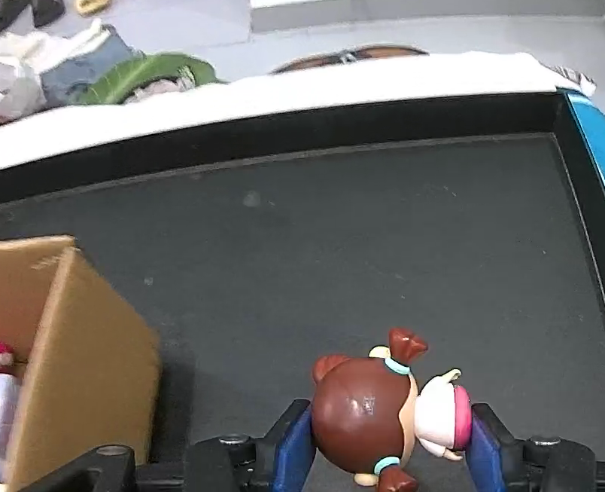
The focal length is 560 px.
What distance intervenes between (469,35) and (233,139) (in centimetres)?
108.6

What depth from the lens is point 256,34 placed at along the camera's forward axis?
1.356m

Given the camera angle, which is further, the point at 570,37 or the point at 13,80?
the point at 570,37

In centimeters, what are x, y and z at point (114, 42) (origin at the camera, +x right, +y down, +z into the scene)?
(-52.4, -55.0, 140.4)

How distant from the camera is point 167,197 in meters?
0.352

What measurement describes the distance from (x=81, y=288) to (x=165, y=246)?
0.415 ft

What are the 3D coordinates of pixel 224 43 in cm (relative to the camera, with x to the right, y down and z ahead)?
(-20.7, -50.7, 134.6)

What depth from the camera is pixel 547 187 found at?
29.7cm

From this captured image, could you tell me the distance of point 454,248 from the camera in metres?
0.286

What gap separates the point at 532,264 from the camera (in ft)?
0.887

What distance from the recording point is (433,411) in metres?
0.121

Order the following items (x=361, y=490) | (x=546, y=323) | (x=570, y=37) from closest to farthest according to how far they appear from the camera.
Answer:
(x=361, y=490), (x=546, y=323), (x=570, y=37)

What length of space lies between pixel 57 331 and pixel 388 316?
0.155m

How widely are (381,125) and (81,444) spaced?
0.240 m

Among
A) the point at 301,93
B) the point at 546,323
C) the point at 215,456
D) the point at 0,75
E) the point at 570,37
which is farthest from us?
the point at 570,37

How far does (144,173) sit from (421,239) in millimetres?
190

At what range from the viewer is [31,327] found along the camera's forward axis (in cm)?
25.2

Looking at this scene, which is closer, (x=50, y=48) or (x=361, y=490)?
(x=361, y=490)

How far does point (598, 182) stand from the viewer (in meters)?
0.256

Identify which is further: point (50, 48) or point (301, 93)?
point (50, 48)

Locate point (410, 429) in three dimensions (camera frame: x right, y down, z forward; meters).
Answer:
(0.024, 0.042, 0.122)

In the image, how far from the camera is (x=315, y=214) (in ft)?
1.045

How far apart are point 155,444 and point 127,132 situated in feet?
0.786
